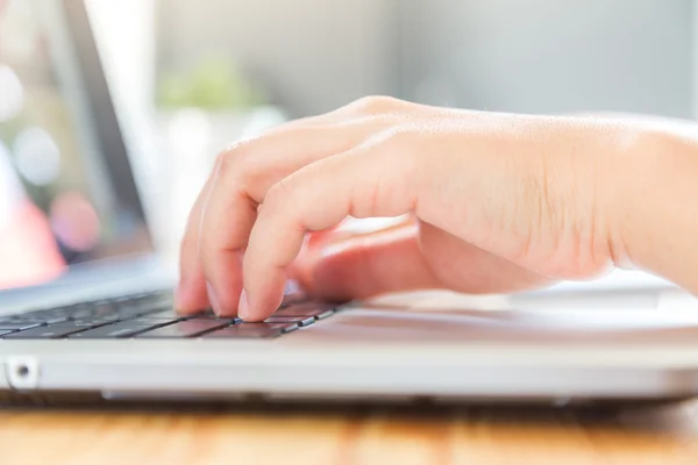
For the log: distance between the black key located at <118, 329> and the point at <332, 200>? Answer: 6.6 centimeters
What is the depth value of the black key located at <118, 329>? Answer: 36.3 centimeters
I'd like to know which is nearer the camera: the point at <403, 242> or the point at <649, 166>. Answer: the point at <649, 166>
What distance separates the point at <498, 285> from the camera? Answer: 41.4 centimeters
Estimate the camera's range to the point at <332, 200>. Answer: 36.7 centimeters
